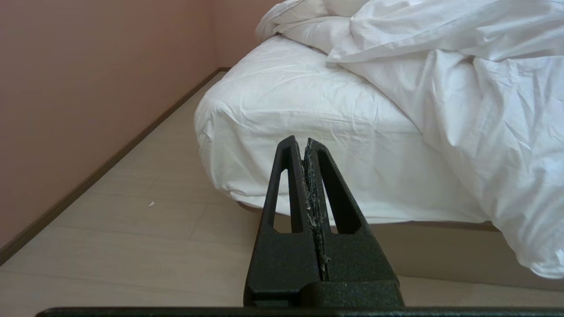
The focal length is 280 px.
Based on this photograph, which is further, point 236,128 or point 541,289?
point 541,289

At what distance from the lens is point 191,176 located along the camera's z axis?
1.32 m

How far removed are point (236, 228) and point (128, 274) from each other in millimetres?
369

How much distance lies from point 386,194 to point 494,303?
507 mm

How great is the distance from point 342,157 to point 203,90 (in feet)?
6.35

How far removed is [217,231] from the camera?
1.03 metres

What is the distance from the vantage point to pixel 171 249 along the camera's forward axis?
0.97 m

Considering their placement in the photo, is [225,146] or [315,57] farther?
[315,57]

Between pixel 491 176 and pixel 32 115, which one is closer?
pixel 491 176

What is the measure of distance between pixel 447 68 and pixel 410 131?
13.4 cm

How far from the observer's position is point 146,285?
33.76 inches

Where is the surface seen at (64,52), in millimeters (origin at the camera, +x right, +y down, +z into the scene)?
(-851, -419, 1092)

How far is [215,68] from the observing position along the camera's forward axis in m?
2.69

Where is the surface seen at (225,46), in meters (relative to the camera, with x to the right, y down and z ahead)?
(-0.555, -1.093, 2.703)

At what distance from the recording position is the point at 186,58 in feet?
6.86

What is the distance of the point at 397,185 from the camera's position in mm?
640

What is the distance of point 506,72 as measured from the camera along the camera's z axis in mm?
451

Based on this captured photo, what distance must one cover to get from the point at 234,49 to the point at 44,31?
1850 millimetres

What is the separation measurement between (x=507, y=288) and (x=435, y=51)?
0.76 meters

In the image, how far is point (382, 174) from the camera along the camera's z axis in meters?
0.63

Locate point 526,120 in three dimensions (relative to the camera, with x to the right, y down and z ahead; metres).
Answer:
(0.369, -0.061, 0.425)

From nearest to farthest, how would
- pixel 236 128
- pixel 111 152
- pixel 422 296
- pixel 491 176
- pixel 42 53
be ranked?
1. pixel 491 176
2. pixel 236 128
3. pixel 422 296
4. pixel 42 53
5. pixel 111 152

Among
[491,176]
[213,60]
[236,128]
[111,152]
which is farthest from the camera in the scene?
[213,60]
